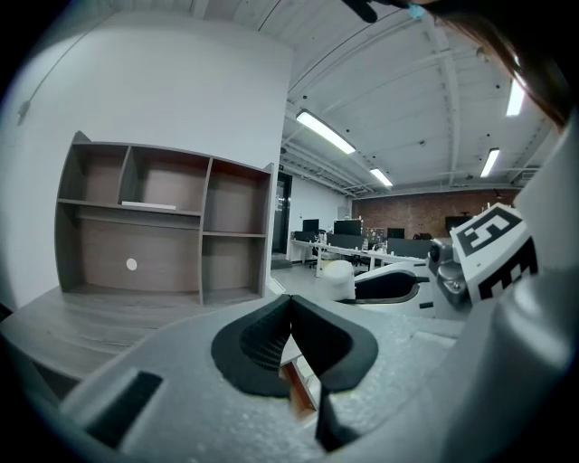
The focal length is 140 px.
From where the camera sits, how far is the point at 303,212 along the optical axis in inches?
166.11

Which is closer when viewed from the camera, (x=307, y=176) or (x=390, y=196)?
(x=307, y=176)

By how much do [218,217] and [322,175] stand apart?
414.6cm

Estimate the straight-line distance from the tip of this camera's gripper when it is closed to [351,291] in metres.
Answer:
0.061

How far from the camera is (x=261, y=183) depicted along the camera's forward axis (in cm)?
63.9

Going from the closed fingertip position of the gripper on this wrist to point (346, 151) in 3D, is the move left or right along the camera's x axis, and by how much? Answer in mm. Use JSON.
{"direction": "right", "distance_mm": 952}

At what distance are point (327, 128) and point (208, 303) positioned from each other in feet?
7.160

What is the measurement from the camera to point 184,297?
0.435 metres

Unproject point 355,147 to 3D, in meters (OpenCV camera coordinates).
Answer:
(1.093, -1.379, 1.968)

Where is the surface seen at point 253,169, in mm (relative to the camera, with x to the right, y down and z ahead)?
(-151, -249, 527)

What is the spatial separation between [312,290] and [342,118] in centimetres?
300.0

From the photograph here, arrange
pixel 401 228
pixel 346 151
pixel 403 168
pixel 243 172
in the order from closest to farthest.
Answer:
1. pixel 243 172
2. pixel 346 151
3. pixel 403 168
4. pixel 401 228

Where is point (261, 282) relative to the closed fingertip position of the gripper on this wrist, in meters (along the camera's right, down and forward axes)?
(-0.139, 0.187, 0.474)

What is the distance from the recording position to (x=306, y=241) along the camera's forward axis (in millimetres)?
3434

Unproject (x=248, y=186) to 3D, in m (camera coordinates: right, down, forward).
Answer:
(-0.203, -0.208, 0.630)

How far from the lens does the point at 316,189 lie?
14.565ft

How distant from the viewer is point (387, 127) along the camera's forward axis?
67.62 inches

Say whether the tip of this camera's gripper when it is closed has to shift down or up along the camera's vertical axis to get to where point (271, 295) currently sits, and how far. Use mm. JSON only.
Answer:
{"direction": "down", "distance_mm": 249}

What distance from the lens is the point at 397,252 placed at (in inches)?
65.34

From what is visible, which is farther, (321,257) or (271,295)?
(321,257)

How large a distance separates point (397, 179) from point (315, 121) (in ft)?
12.254

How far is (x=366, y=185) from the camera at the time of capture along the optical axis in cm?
432.7

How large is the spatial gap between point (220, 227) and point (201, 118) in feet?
1.752

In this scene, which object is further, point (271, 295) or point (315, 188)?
point (315, 188)

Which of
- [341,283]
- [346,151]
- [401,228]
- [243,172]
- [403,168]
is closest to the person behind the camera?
[341,283]

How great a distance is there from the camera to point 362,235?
2.200 metres

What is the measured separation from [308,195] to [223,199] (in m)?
3.958
